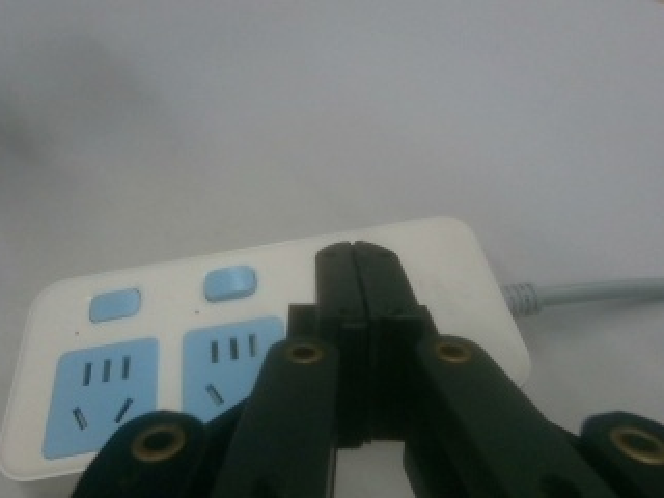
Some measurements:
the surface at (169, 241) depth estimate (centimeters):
21.0
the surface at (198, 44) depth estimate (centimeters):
30.4
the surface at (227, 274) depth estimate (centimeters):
16.0
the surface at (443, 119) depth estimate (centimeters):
25.1
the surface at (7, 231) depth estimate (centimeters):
21.7
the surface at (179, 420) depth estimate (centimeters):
5.9
